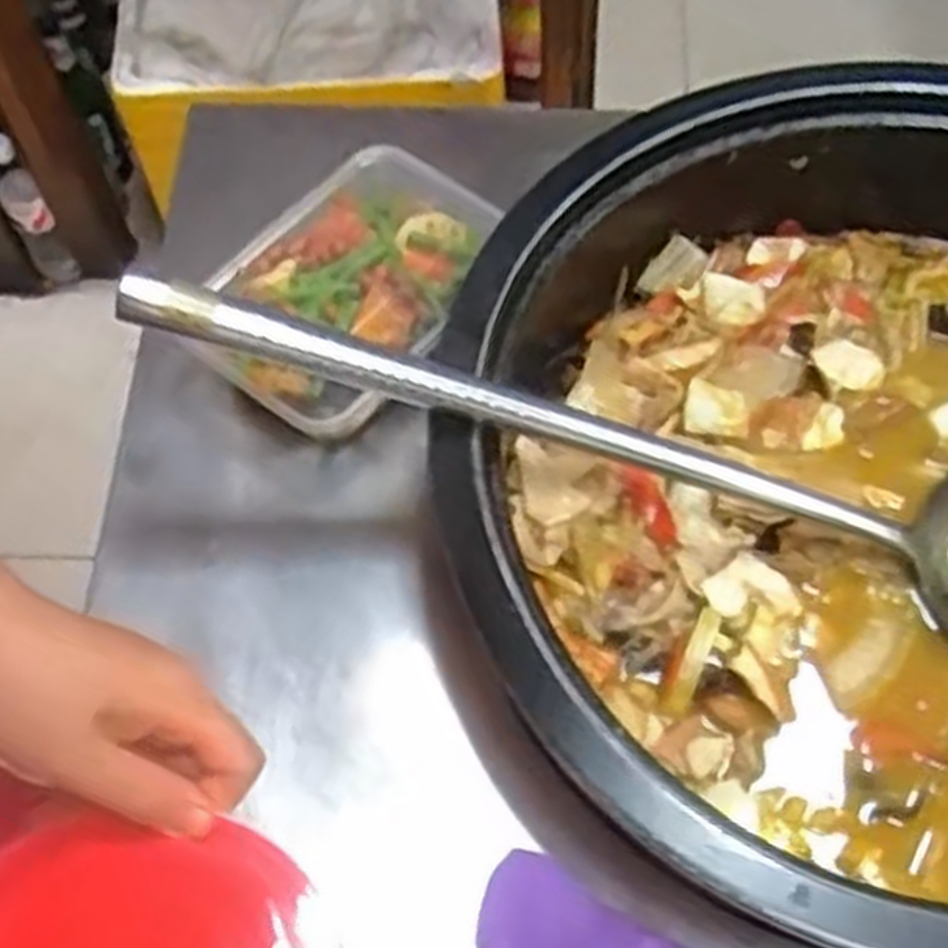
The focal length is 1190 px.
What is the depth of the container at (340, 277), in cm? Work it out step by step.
Endpoints: (440, 171), (250, 402)
Actual size ≈ 16.3 cm
Size in pixels = sqrt((440 - 250)^2 + (402 - 171)^2) = 299 px
Distance from the camera = focal length * actual size / size in pixels = 1190 * 16.3 / 299 = 64.9 cm
